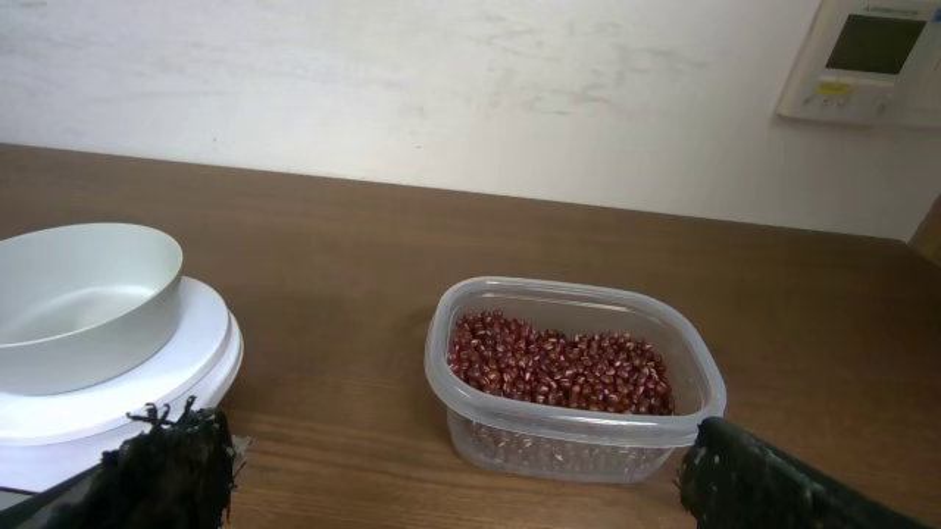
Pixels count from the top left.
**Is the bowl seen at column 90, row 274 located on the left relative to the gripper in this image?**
Yes

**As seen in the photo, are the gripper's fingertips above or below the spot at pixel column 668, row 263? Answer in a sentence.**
The gripper's fingertips appear below the spot at pixel column 668, row 263 in the photo.

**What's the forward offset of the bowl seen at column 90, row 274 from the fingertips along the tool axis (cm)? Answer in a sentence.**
The bowl seen at column 90, row 274 lies ahead of the gripper tips, along the gripper axis, by 20.9 centimeters.

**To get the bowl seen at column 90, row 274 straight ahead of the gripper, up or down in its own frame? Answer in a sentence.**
For pointing at the bowl seen at column 90, row 274, the required vertical shift in the gripper frame is down.

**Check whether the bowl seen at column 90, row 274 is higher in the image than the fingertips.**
Yes.

